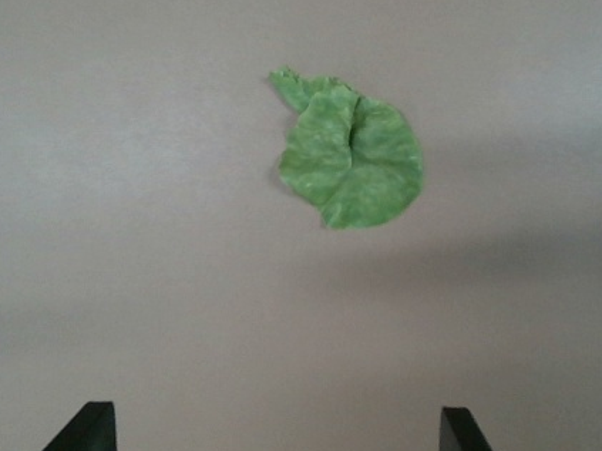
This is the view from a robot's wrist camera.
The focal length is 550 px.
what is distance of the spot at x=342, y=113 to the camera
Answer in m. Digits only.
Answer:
0.413
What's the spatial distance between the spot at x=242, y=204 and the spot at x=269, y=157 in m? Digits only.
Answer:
0.043
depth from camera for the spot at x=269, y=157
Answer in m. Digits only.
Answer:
0.434
